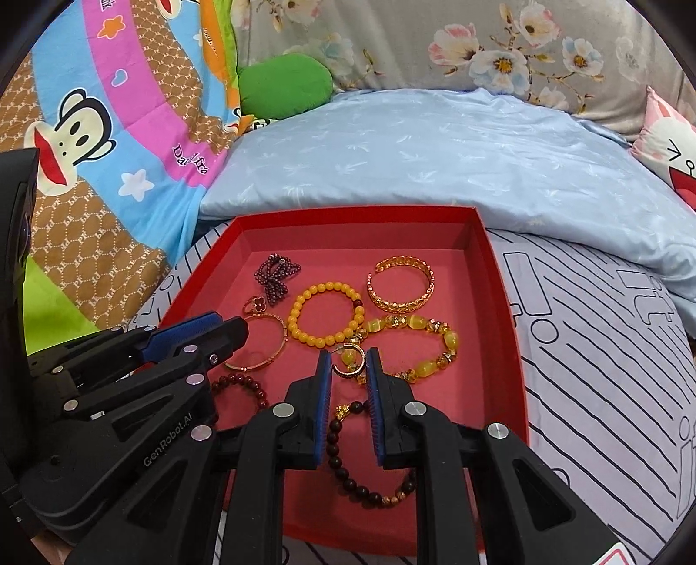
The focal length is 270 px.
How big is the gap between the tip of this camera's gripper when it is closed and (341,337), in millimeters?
64

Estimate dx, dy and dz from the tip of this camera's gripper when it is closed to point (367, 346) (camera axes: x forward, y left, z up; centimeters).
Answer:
(5.9, -1.2, -0.2)

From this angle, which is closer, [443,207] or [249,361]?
[249,361]

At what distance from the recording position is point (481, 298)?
0.602ft

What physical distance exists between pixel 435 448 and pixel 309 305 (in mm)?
178

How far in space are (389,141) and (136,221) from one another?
425 mm

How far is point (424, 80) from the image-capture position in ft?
2.299

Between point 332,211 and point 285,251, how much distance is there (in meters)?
0.074

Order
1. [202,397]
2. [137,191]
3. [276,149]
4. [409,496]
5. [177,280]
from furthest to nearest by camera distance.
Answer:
[276,149], [137,191], [177,280], [409,496], [202,397]

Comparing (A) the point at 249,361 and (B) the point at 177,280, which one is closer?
(A) the point at 249,361

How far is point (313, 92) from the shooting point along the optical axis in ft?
2.346

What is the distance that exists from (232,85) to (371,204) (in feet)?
2.487

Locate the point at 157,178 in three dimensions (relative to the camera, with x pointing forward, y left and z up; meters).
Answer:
(0.342, 0.325, 0.194)

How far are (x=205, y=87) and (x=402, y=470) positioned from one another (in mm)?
790

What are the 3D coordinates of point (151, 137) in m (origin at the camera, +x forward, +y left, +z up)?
(0.332, 0.365, 0.287)

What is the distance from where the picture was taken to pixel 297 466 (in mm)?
63

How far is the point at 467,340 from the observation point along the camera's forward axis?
176 millimetres

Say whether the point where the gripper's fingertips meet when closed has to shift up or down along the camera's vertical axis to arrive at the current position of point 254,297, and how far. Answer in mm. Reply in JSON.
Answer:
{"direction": "up", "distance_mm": 32}

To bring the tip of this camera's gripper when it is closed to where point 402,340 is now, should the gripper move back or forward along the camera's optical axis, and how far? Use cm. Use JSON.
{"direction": "forward", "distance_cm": 5.8}

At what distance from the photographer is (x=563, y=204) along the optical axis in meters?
0.224

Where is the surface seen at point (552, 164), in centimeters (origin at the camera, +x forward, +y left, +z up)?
(29.9, -32.1, 20.3)

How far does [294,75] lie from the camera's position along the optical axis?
0.668m

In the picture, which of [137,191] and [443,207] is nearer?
[443,207]

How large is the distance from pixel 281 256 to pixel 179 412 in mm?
204

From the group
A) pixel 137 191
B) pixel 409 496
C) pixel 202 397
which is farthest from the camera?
pixel 137 191

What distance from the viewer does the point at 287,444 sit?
66mm

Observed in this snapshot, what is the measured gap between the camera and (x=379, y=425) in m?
0.075
